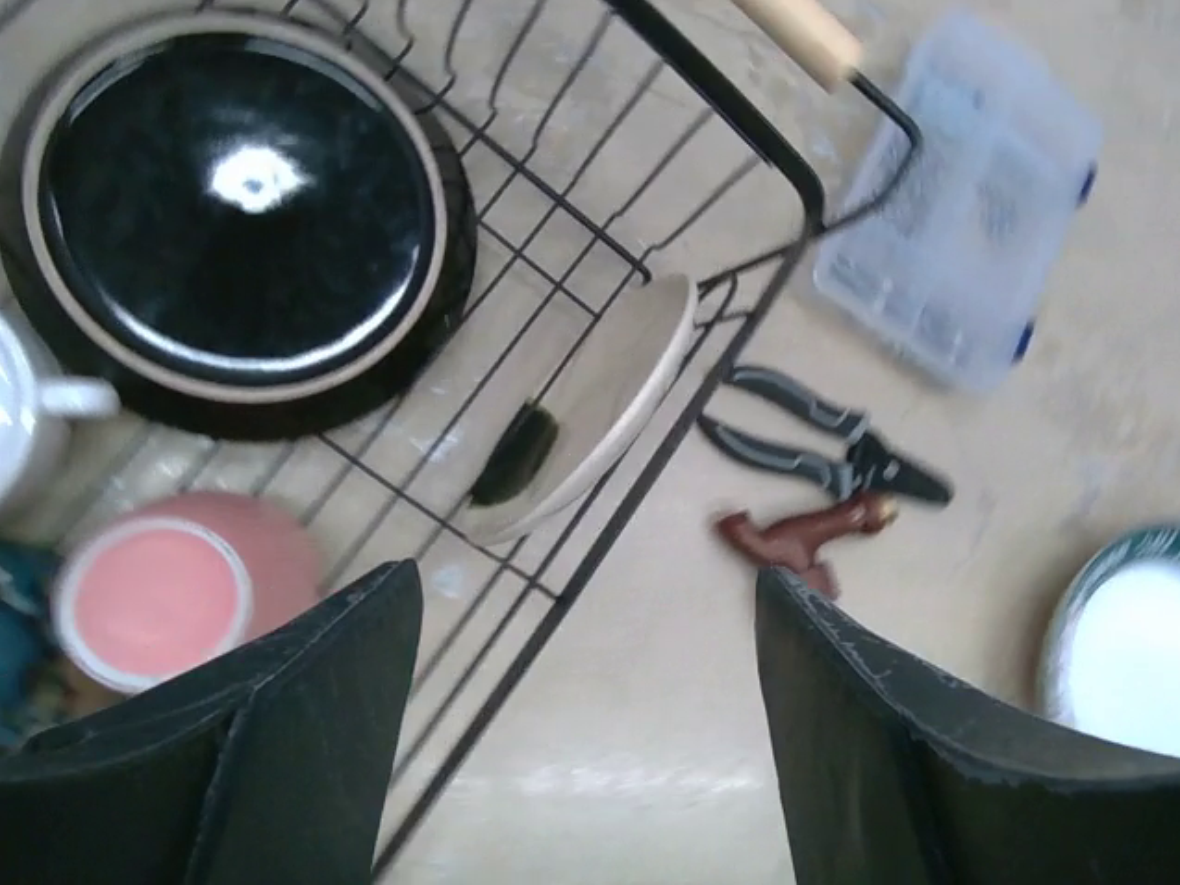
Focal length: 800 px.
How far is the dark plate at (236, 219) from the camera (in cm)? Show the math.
Real span ~ 18.4 cm
Opposite edges: (122, 392), (349, 52)
Apparent span = sqrt((349 - 122)**2 + (392 - 52)**2) = 409 px
Depth = focal length * real span / apparent span = 800 * 18.4 / 409 = 36.0 cm
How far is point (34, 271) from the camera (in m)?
0.323
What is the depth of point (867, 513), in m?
0.469
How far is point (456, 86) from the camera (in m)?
0.433
